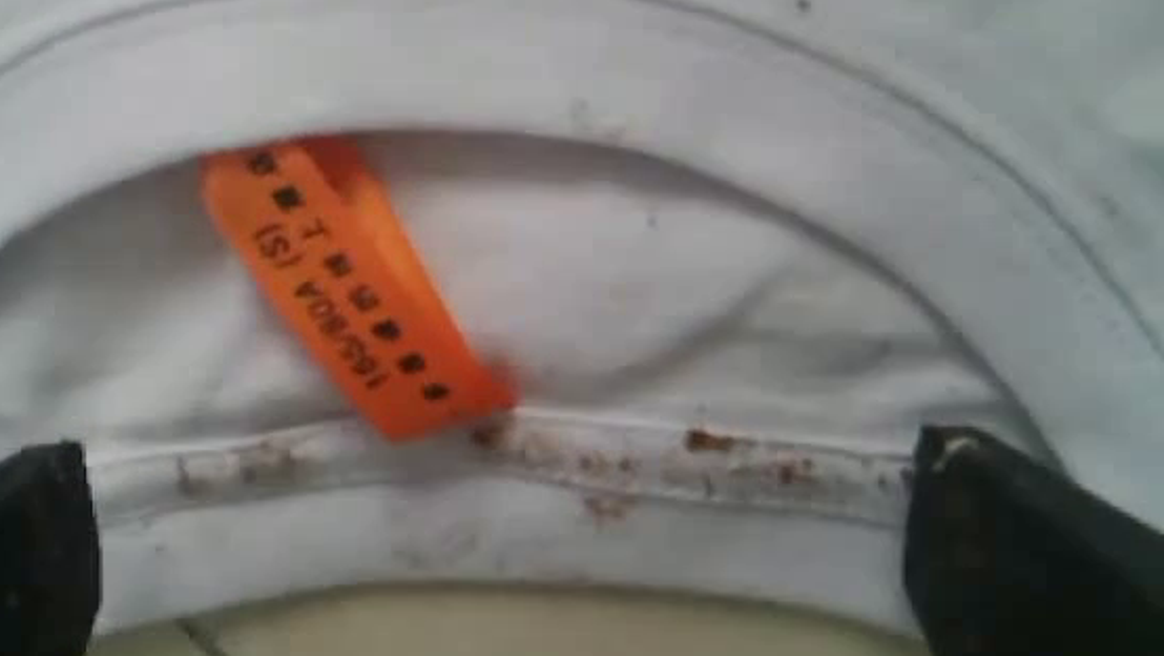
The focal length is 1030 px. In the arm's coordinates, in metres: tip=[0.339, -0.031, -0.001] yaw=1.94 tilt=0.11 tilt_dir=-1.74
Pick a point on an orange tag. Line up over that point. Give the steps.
Orange tag: pixel (303, 209)
Going straight down, the gripper lands at: (511, 447)
Error right in the picture ≈ -0.024 m
Error up in the picture ≈ 0.033 m
Picture right, in the arm's axes = (cos(yaw), sin(yaw)) = (cos(1.94), sin(1.94)) = (-0.361, 0.933)
Picture up, in the arm's axes = (-sin(yaw), cos(yaw)) = (-0.933, -0.361)
Move = error right · picture right + error up · picture up = -0.024 · (-0.361, 0.933) + 0.033 · (-0.933, -0.361) = (-0.022, -0.034) m
Target = tip + move = (0.339, -0.031) + (-0.022, -0.034) = (0.317, -0.065) m
Length of the move = √((-0.022)² + (-0.034)²) = 0.040 m
Lined up before the move (within 0.02 m)? 0.040 ≥ 0.02, so no
